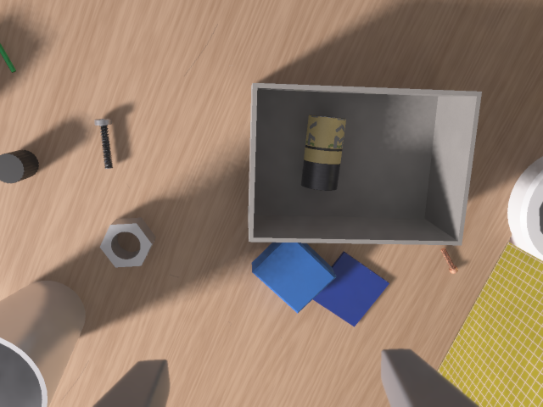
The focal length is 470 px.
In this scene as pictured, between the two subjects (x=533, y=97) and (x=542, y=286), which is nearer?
(x=533, y=97)

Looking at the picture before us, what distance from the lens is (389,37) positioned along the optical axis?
0.329m

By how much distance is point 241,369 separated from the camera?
381mm

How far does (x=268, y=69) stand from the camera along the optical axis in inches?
12.98

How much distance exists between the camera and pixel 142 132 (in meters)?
0.334

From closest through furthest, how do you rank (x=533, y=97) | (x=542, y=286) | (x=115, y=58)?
(x=115, y=58) < (x=533, y=97) < (x=542, y=286)

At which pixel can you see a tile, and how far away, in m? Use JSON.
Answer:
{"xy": [351, 289], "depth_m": 0.367}

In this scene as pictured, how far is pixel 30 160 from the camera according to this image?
1.066 ft

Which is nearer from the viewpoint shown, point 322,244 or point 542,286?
point 322,244

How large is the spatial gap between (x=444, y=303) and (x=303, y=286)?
0.123 meters

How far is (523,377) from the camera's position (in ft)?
2.518

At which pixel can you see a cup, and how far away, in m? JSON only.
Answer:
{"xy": [40, 339], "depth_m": 0.279}

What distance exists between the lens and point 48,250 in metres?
0.350

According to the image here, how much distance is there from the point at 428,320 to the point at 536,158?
0.151 metres

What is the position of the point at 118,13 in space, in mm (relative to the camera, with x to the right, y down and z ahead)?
(-104, -128, 316)

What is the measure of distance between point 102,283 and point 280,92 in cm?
19.7

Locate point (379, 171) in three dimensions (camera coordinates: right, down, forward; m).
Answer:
(0.080, -0.024, 0.347)

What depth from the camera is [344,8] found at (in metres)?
0.323

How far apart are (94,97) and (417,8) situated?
0.770 ft

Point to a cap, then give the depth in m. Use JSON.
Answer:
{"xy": [18, 166], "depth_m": 0.312}

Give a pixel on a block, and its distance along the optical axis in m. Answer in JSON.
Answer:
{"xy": [293, 272], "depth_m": 0.340}

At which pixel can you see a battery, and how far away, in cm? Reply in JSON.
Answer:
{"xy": [322, 153], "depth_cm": 31.6}

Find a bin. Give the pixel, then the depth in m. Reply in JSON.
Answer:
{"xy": [379, 169], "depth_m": 0.347}
